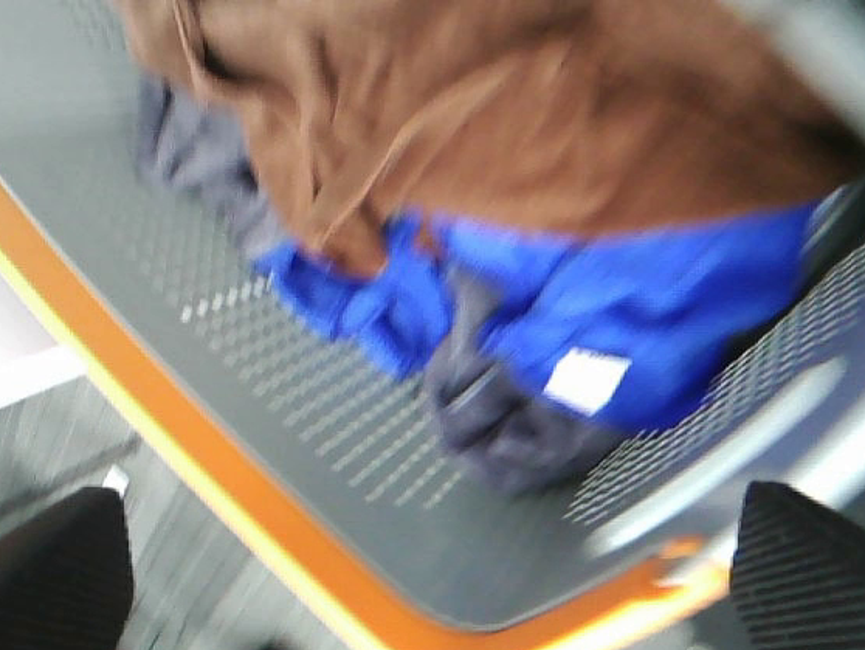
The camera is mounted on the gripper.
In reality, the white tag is 0.029 metres wide.
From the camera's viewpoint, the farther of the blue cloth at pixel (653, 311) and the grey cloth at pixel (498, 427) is the grey cloth.
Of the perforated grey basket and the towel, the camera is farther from the perforated grey basket.
